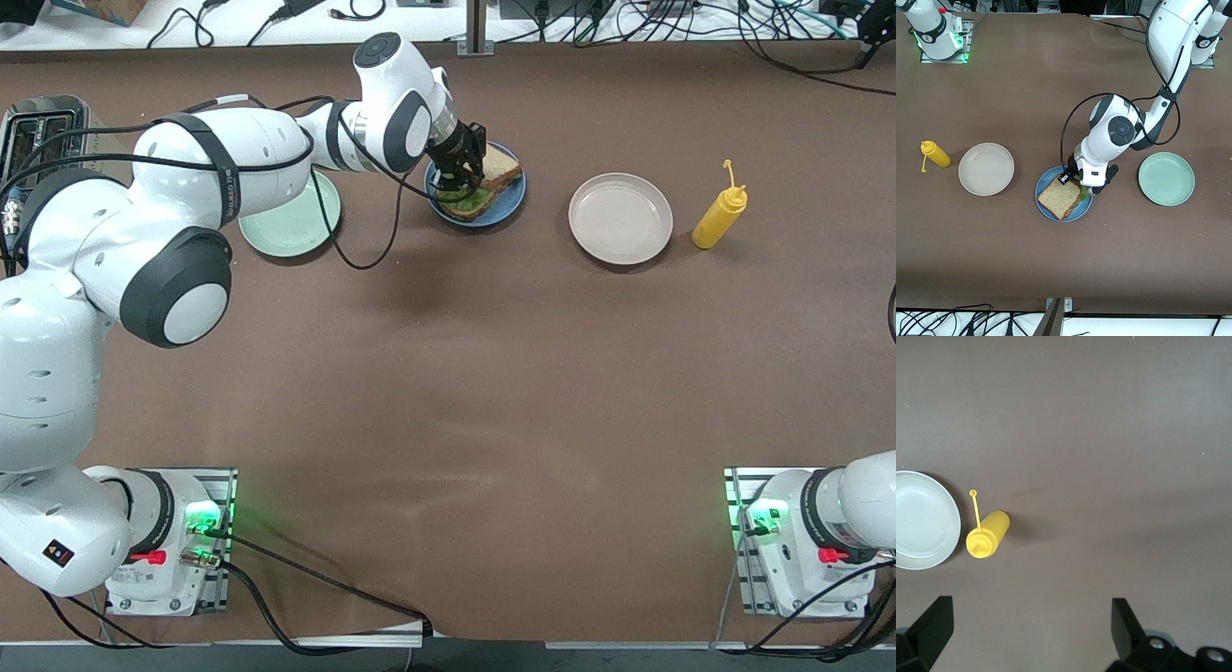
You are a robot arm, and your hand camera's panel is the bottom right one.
1. How far ahead, along the approach direction, is the yellow squeeze bottle at (x=988, y=534) from the gripper fingers?
9.7 in.
2. Hey, is the hand aimed at the yellow squeeze bottle at (x=988, y=534) to within about 2 in? True or false?
False.
